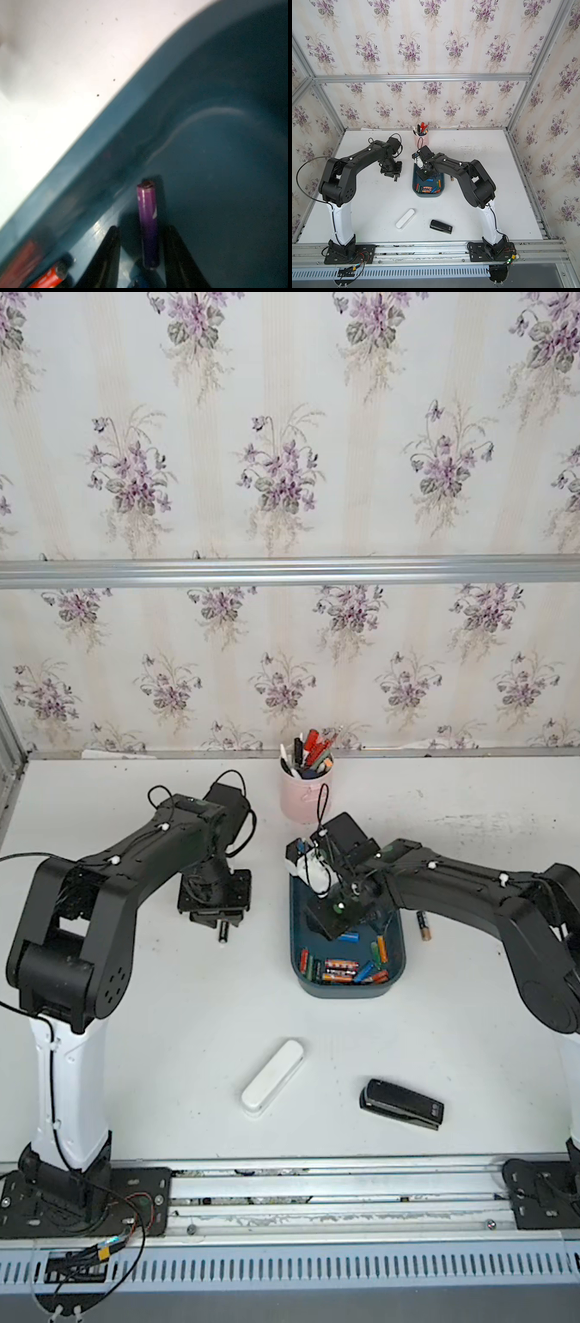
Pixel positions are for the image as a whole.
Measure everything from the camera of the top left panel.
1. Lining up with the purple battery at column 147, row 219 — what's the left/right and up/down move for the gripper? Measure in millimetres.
Just 5 mm right and 13 mm up.
